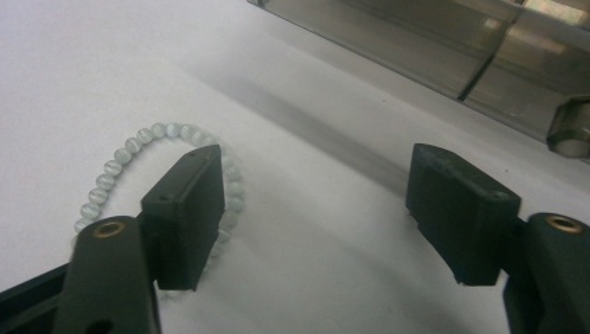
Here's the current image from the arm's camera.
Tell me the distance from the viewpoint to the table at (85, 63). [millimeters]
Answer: 143 mm
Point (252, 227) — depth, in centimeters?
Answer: 10.6 cm
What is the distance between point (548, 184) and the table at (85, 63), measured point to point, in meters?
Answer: 0.203 m
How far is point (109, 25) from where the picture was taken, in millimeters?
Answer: 154 mm
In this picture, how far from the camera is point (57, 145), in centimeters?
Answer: 12.3 cm
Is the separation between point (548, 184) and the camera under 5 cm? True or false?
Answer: false
